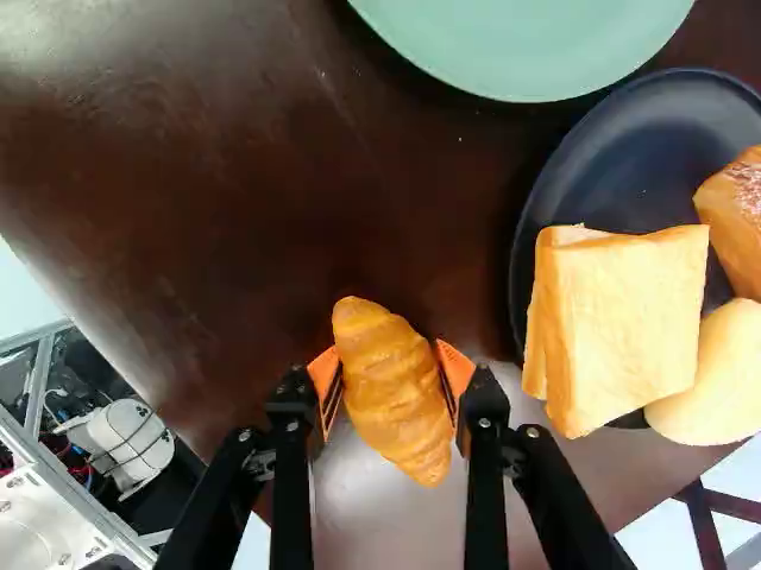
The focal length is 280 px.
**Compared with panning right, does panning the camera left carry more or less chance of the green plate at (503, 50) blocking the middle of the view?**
less

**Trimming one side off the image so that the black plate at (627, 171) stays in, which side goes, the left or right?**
left

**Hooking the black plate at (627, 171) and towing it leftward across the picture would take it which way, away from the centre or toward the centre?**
toward the centre

